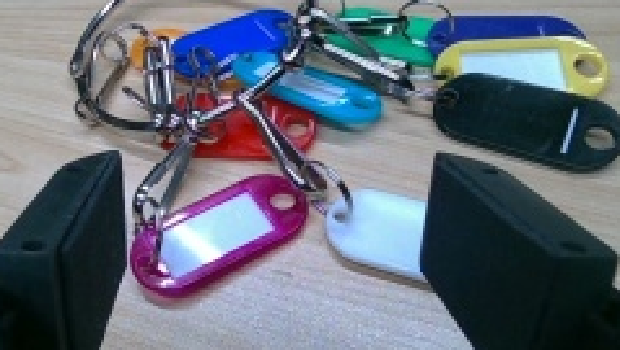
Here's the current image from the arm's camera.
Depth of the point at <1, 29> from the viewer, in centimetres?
20.9
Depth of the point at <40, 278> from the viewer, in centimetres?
6.4
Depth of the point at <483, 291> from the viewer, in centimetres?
8.7
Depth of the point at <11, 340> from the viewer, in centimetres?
6.4
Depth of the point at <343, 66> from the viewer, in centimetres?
17.4
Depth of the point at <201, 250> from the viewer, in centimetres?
13.7
